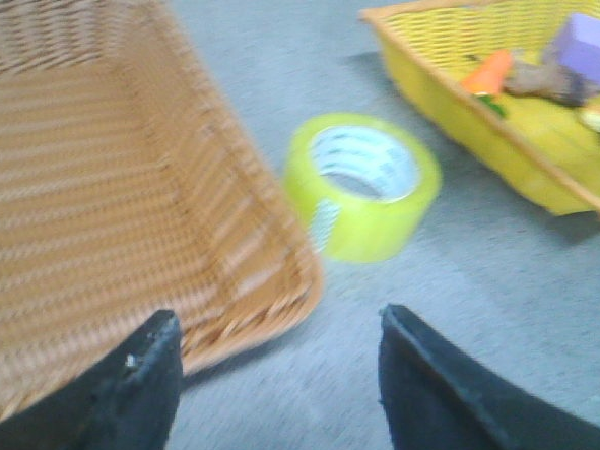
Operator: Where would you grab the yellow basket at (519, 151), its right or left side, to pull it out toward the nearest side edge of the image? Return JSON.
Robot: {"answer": "right"}
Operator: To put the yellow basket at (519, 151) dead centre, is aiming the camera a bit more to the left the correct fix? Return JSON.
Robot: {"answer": "no"}
